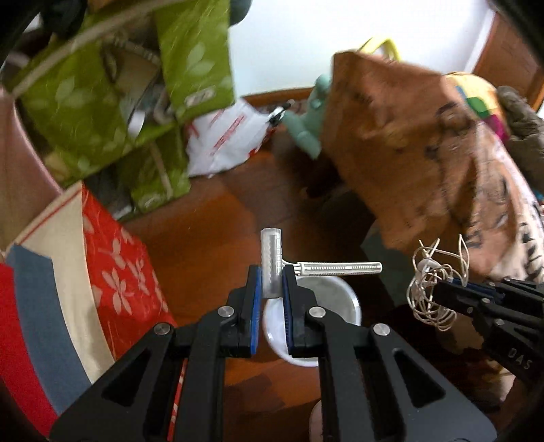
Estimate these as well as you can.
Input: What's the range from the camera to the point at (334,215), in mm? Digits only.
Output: 671
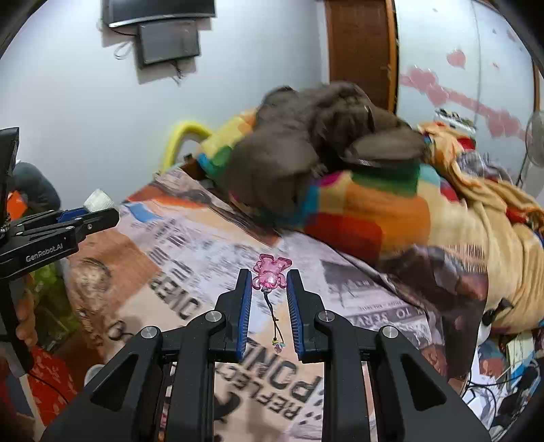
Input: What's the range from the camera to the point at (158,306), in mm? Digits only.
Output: 303
